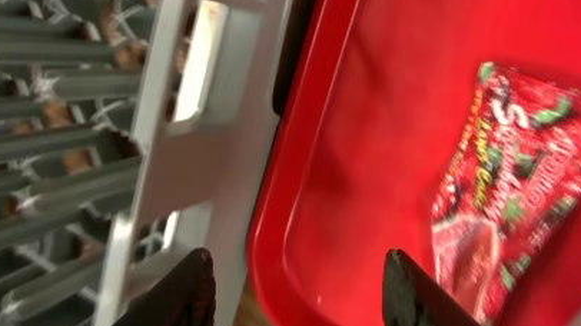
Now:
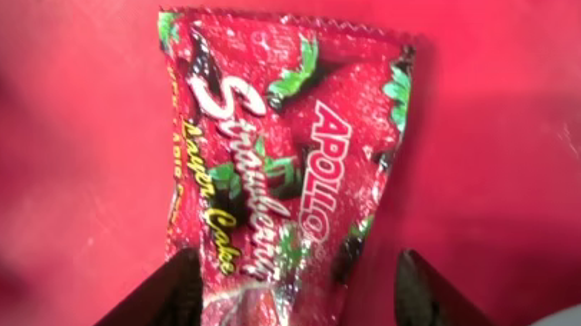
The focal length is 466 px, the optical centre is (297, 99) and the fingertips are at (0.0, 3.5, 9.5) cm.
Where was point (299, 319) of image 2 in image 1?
[508, 247]
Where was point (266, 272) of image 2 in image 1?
[495, 217]
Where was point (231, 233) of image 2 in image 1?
[487, 186]
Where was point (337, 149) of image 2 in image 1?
[562, 158]
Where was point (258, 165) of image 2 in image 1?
[512, 154]
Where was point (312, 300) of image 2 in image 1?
[519, 238]
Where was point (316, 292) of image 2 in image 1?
[523, 234]
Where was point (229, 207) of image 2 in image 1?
[489, 171]
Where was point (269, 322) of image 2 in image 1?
[487, 245]
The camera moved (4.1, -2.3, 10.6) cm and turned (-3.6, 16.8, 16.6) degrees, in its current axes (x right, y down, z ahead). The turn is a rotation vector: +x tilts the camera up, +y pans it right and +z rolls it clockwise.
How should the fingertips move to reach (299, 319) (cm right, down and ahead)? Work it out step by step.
Match in image 1: (508, 247)
Lens distortion: small
With the camera's turn undone = (508, 247) rotated by (3.6, -16.8, -16.6) degrees = (384, 163)
Parallax in y = 163 - 319 = -156 px
Pixels from centre = 163 - 99 = 64 px
Depth = (focal length * move down - pixels from centre * move ahead) / parallax = (466 * (-2.3) - 64 * 10.6) / (-156) = (-1071.8 - 678.4) / (-156) = -1750.2 / (-156) = 11.2 cm
Right of the camera = (x - centre x) * depth / focal length = (299 - 297) * 11.2 / 466 = 0.0 cm
Down from the camera = (y - centre y) * depth / focal length = (319 - 99) * 11.2 / 466 = 5.3 cm
Offset = (right, down, depth) - fingertips = (0.0, 5.3, 11.2) - (0.0, 3.5, 9.5) = (0.0, 1.8, 1.7) cm
If I closed now, would that point be between the fingertips? no
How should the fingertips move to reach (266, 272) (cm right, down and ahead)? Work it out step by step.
Match in image 1: (495, 217)
Lens distortion: small
With the camera's turn undone = (495, 217) rotated by (3.6, -16.8, -16.6) degrees = (367, 141)
Parallax in y = 141 - 272 = -131 px
Pixels from centre = 141 - 99 = 42 px
Depth = (focal length * move down - pixels from centre * move ahead) / parallax = (466 * (-2.3) - 42 * 10.6) / (-131) = (-1071.8 - 445.2) / (-131) = -1517 / (-131) = 11.6 cm
Right of the camera = (x - centre x) * depth / focal length = (266 - 297) * 11.6 / 466 = -0.8 cm
Down from the camera = (y - centre y) * depth / focal length = (272 - 99) * 11.6 / 466 = 4.3 cm
Offset = (right, down, depth) - fingertips = (-0.8, 4.3, 11.6) - (0.0, 3.5, 9.5) = (-0.8, 0.8, 2.1) cm
If I closed now, would that point be between the fingertips? no
